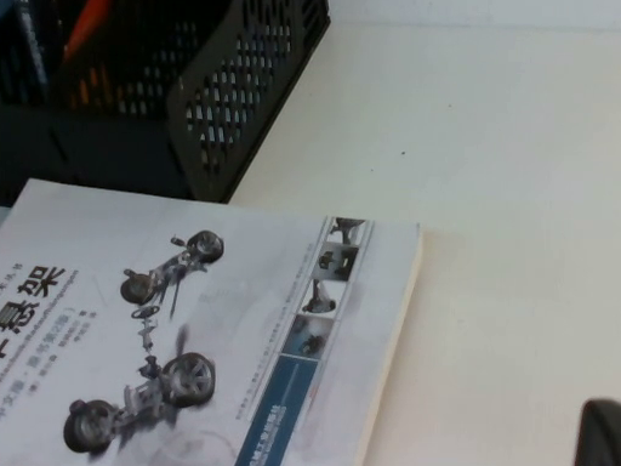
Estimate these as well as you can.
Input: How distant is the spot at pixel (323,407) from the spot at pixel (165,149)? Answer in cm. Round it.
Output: Just about 18 cm.
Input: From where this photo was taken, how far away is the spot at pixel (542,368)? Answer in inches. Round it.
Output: Somewhere near 15 in.
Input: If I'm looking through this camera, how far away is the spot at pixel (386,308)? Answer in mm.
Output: That's 379 mm.
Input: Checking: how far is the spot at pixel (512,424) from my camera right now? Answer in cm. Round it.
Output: It's about 35 cm away.
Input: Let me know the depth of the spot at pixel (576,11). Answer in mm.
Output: It's roughly 570 mm from the lens.
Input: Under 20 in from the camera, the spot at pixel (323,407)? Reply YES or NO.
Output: YES
